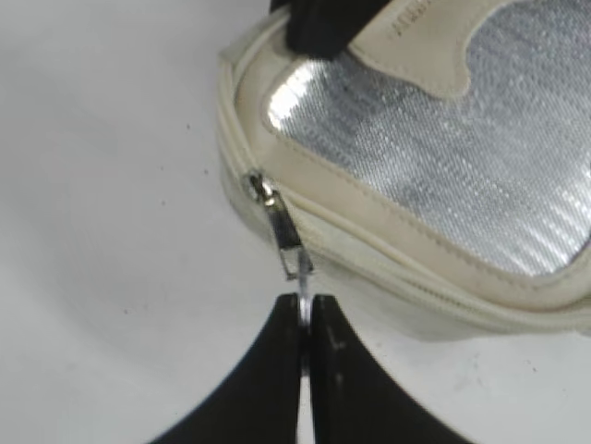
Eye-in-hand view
At which pixel can you see the zipper, and how far away, in mm?
Answer:
(283, 237), 128 millimetres
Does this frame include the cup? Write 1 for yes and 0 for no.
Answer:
0
